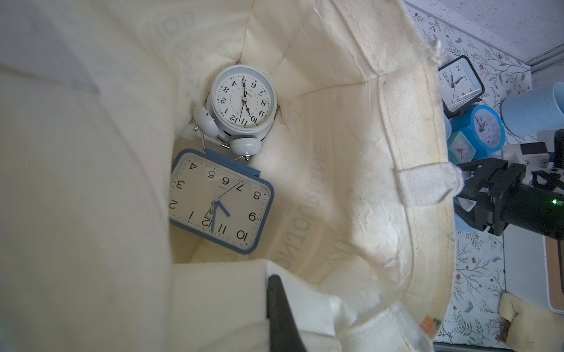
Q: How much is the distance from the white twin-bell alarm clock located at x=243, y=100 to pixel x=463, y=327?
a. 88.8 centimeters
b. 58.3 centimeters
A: b.
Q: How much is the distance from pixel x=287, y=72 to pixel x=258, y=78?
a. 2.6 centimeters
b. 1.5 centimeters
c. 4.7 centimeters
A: c.
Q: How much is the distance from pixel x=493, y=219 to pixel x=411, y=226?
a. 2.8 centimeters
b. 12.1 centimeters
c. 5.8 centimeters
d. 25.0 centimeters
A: d.
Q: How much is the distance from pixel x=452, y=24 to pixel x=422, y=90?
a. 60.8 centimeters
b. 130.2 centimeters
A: a.
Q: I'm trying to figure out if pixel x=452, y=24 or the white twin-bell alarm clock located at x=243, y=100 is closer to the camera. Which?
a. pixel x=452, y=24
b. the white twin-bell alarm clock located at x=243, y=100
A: b.
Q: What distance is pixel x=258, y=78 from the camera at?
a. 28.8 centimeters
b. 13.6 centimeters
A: a.
